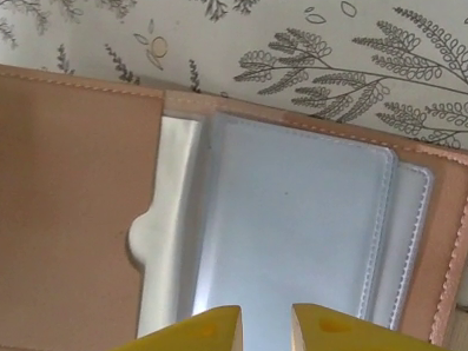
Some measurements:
Input: How much more must the gripper move forward for its fingers to be level with the card holder located at (x=294, y=224), in millimetres?
Output: 49 millimetres
Input: How far left/right must the TCP travel to sit in line with the card holder located at (x=294, y=224), in millimetres?
Output: right by 9 millimetres
